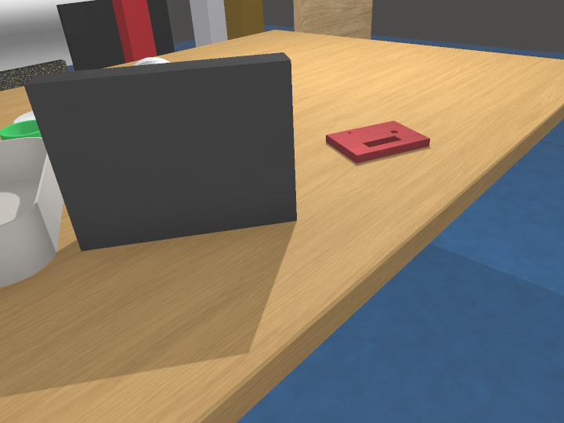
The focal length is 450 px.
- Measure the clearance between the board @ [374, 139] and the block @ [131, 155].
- 117 millimeters
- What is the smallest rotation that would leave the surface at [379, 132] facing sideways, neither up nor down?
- 90°
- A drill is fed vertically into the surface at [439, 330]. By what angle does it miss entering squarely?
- 0°
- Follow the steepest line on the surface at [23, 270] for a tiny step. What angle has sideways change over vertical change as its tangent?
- 0°
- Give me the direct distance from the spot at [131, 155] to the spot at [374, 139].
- 302 millimeters
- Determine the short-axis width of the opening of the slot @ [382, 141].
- 15 millimeters
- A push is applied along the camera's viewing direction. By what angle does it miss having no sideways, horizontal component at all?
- 59°
